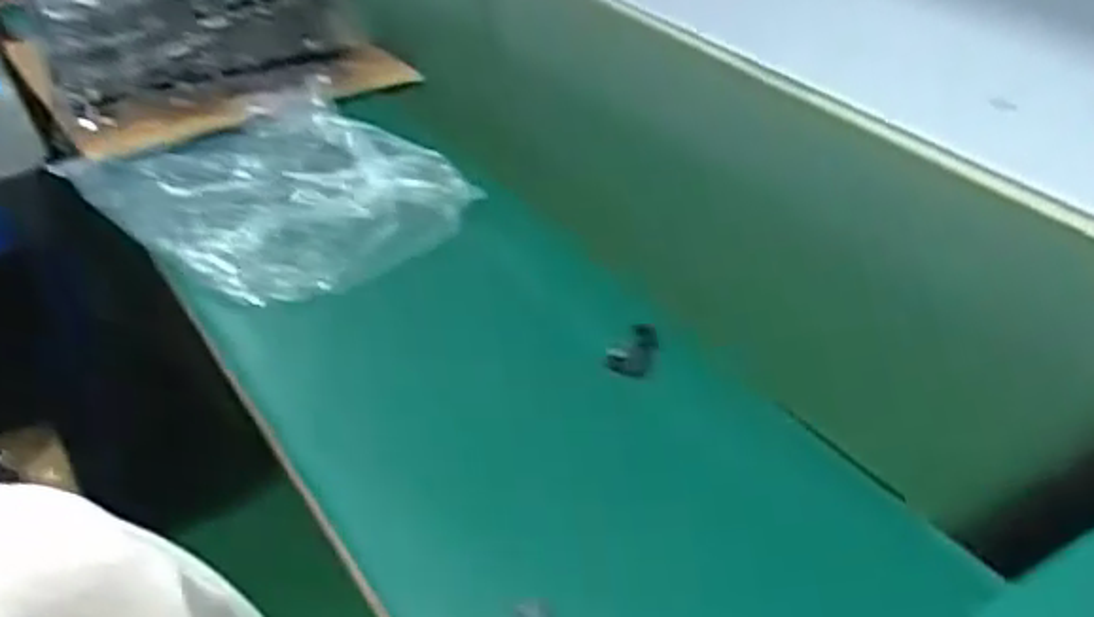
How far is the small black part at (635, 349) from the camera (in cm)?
95.0
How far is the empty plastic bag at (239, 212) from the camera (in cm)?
116.1
